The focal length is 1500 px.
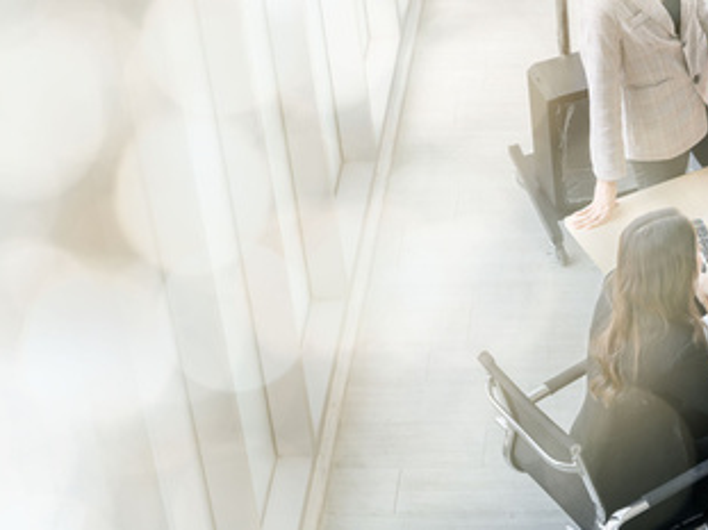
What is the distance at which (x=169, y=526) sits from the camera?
10.4 ft

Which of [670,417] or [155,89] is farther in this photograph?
[670,417]

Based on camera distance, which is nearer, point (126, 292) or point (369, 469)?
point (126, 292)

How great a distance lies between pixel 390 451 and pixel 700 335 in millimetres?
1487

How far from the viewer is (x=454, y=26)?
266 inches

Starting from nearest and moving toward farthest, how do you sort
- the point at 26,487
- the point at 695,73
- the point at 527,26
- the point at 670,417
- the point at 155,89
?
the point at 26,487 → the point at 155,89 → the point at 670,417 → the point at 695,73 → the point at 527,26

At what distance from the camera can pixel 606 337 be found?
3583 mm

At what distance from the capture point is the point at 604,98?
438 centimetres

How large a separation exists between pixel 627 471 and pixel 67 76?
1802mm

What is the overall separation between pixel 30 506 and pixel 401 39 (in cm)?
435

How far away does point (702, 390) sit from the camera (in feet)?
11.7

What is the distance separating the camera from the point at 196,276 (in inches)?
131

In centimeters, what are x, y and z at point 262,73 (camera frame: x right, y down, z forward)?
(-25, -54, 427)

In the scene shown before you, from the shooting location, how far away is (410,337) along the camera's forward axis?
17.0 ft

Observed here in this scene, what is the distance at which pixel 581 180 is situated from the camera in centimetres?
521

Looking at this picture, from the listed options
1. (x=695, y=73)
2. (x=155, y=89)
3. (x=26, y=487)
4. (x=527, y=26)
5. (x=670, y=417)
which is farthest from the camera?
(x=527, y=26)

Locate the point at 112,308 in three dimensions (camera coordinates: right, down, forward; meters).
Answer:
(-0.44, 0.08, 2.78)

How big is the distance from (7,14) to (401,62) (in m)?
4.19

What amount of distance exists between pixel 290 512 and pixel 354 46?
6.22 feet

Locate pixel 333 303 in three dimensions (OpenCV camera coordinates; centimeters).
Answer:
(-7, 13, 514)

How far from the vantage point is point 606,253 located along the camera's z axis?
14.0ft

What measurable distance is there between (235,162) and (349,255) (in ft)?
5.15
